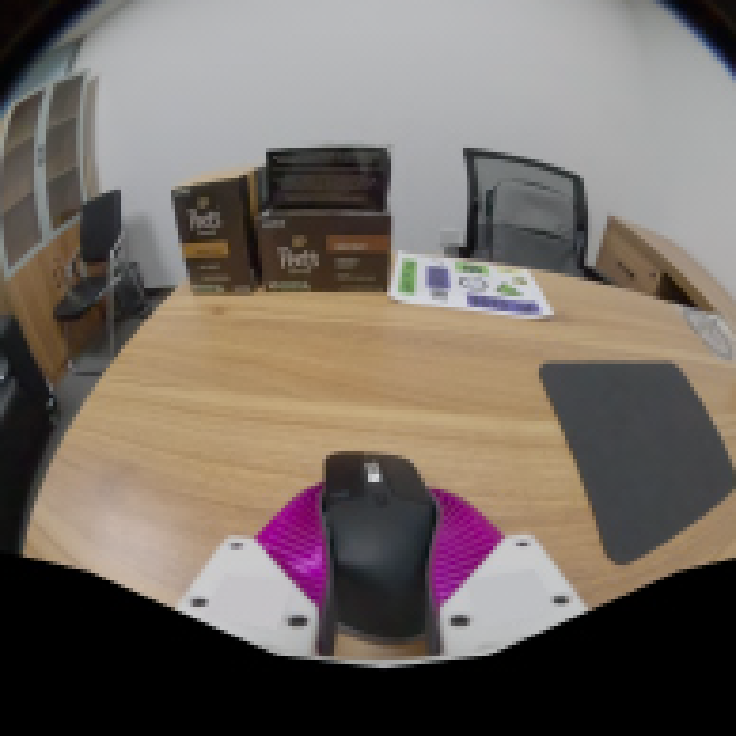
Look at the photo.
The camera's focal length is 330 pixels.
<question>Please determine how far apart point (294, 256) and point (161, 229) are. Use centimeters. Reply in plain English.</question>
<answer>Roughly 181.7cm.</answer>
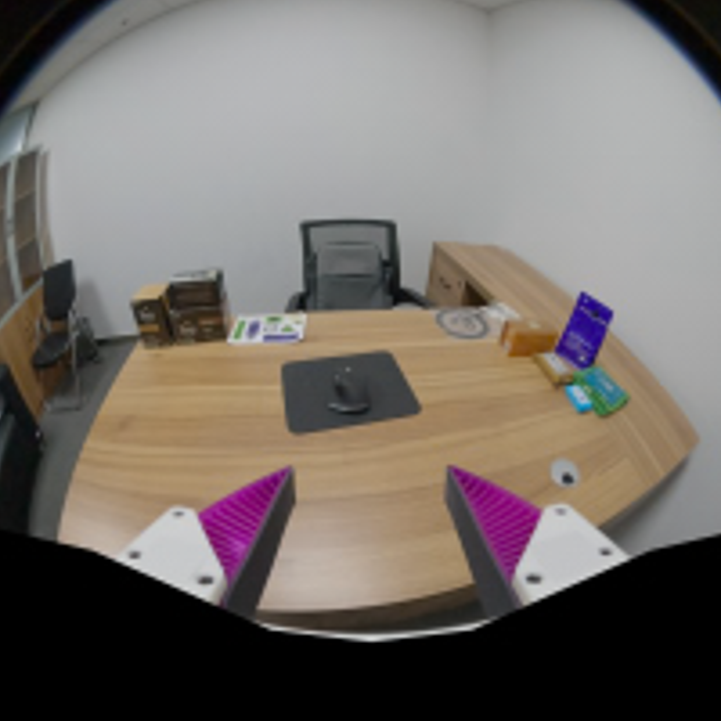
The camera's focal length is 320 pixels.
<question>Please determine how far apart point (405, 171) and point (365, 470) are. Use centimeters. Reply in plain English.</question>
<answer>Roughly 177.6cm.</answer>
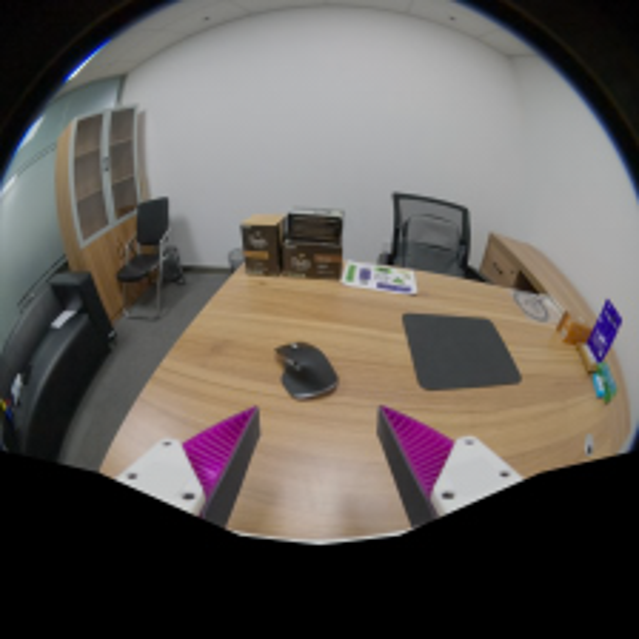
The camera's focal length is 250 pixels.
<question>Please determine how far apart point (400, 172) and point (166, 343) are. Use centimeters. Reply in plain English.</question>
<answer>Roughly 197.5cm.</answer>
